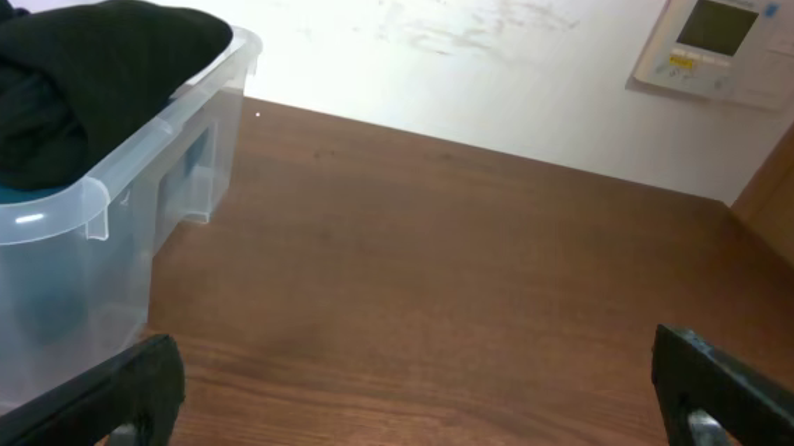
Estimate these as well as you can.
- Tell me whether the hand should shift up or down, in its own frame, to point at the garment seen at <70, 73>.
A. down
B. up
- B. up
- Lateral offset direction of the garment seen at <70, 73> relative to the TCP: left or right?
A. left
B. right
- A. left
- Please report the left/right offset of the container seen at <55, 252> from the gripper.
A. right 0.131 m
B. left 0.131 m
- B. left 0.131 m
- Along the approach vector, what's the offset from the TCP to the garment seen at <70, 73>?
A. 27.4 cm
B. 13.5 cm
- B. 13.5 cm
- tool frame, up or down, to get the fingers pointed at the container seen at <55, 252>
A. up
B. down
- B. down
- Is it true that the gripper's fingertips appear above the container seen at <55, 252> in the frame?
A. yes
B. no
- B. no
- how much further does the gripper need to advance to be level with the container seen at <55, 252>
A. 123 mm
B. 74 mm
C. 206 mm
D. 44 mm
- B. 74 mm
